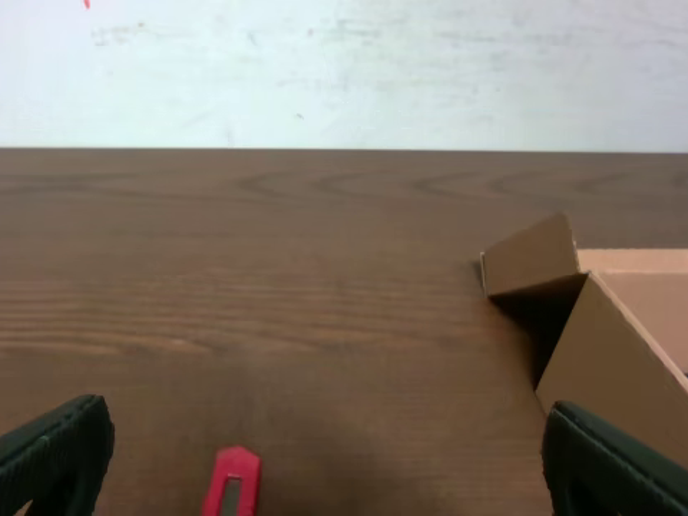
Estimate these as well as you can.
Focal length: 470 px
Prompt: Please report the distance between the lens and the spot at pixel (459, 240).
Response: ~45.0cm

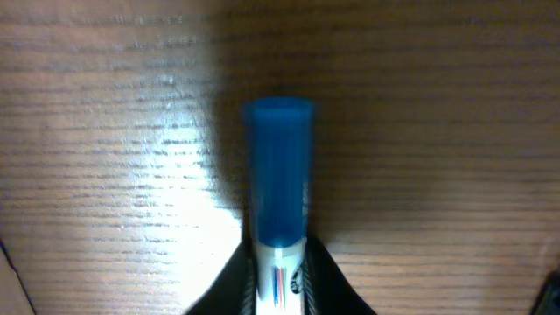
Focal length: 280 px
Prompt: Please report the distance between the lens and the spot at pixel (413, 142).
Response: ~8.1cm

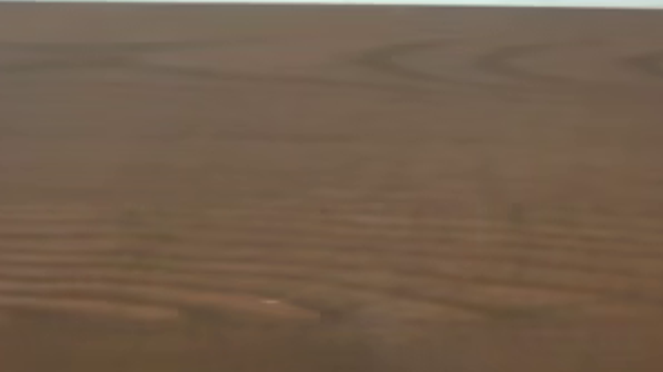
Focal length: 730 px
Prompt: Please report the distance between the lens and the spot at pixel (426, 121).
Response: ~45.3cm

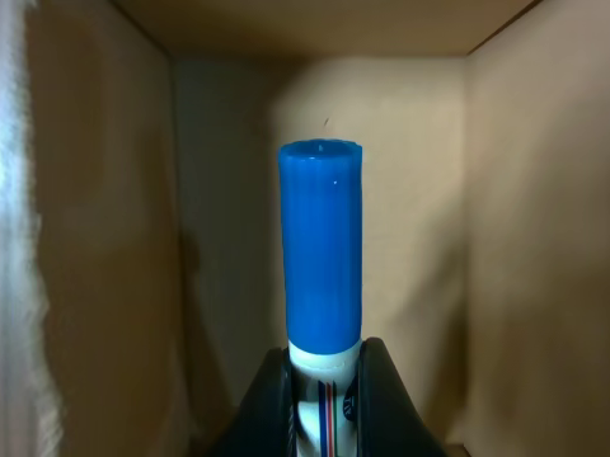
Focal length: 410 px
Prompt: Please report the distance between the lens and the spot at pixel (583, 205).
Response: ~10.9cm

